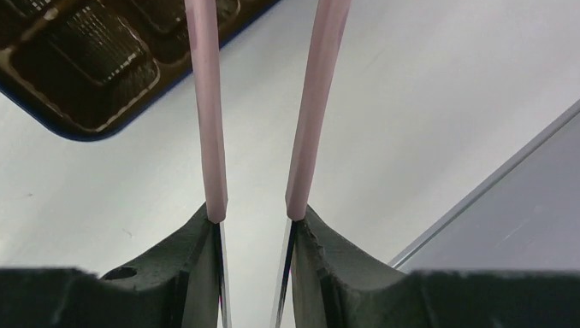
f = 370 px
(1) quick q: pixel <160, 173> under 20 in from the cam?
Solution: Yes.
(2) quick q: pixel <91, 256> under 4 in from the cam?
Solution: No.
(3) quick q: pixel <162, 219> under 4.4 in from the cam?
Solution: No.
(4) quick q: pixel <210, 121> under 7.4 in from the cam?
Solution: Yes.
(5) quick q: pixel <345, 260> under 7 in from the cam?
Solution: Yes.
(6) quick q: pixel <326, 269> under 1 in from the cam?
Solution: No.
